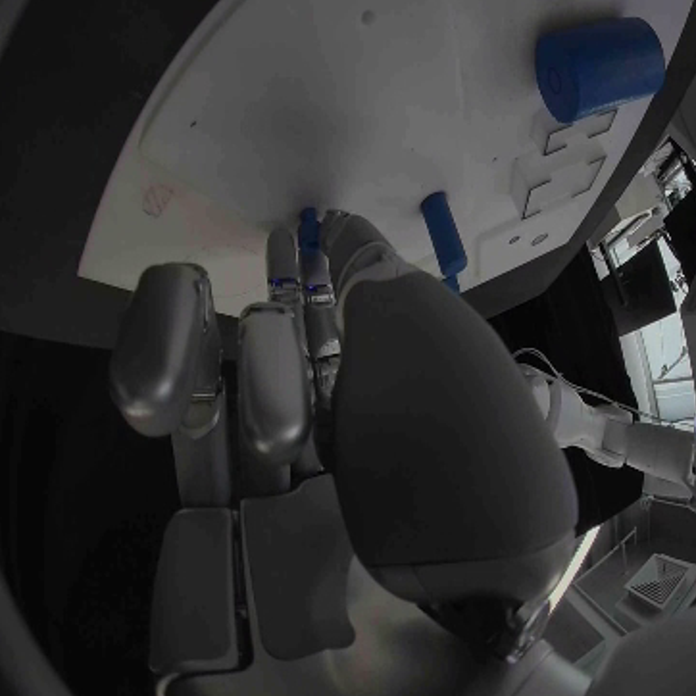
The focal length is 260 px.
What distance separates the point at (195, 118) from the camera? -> 60 millimeters
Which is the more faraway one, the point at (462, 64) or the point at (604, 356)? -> the point at (604, 356)
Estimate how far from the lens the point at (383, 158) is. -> 99 millimeters
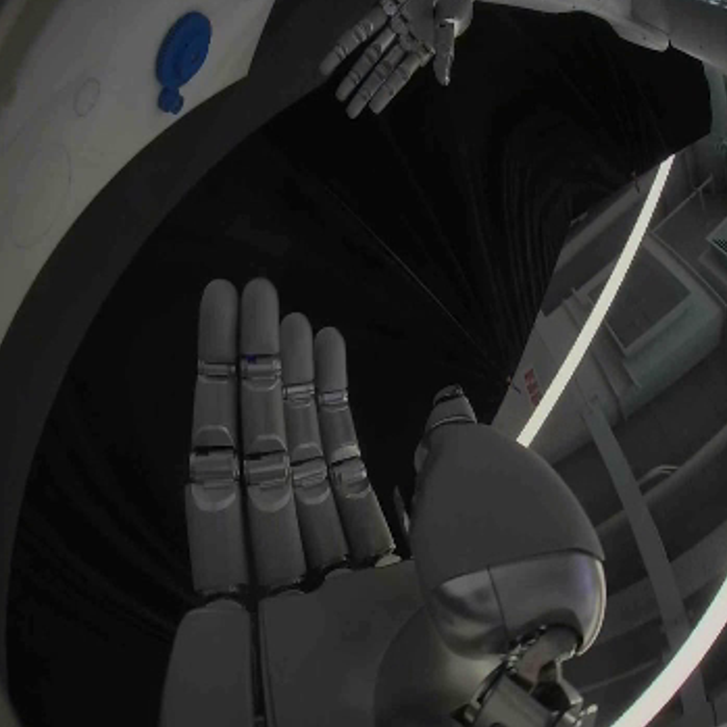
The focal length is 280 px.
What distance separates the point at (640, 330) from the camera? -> 1476 millimeters
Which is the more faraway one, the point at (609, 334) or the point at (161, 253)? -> the point at (609, 334)
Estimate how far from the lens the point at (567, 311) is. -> 2328 millimeters
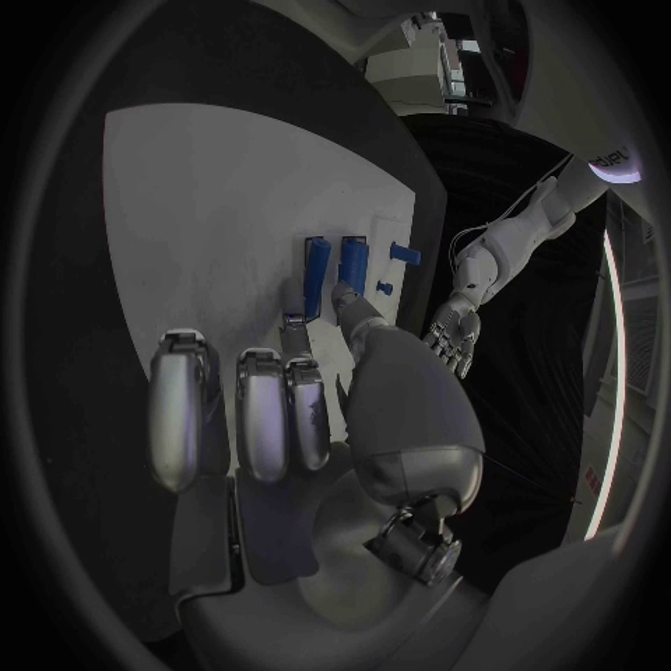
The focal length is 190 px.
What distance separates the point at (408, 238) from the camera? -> 320 millimeters
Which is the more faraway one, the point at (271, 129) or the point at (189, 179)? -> the point at (271, 129)
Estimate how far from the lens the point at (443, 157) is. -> 955 millimeters
